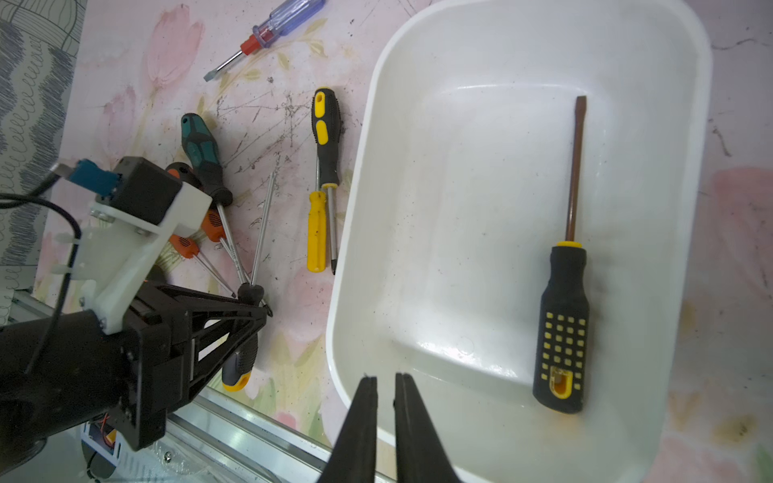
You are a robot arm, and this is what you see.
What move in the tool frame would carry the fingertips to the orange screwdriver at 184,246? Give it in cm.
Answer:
It's 22.4 cm to the left, 5.7 cm down and 20.0 cm forward.
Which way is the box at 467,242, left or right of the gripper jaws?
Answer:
My answer: right.
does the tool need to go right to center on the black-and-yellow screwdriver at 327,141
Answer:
no
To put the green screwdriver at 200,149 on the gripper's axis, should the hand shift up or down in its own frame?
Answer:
To aim directly at the green screwdriver at 200,149, the end effector must shift, in its own frame, up.
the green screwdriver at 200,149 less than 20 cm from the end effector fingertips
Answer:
no
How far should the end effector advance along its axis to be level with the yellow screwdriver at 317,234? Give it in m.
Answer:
0.153 m.
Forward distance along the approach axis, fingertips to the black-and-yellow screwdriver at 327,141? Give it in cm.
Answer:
Roughly 18.9 cm ahead of the tips.
